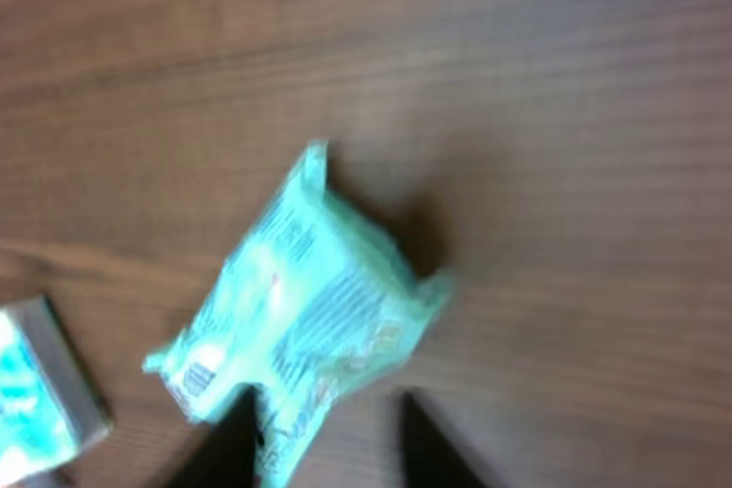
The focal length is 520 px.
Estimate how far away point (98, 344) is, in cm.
24.8
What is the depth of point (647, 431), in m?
0.196
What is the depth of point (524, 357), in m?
0.202
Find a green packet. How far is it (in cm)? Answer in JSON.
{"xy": [317, 311], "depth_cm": 17.2}
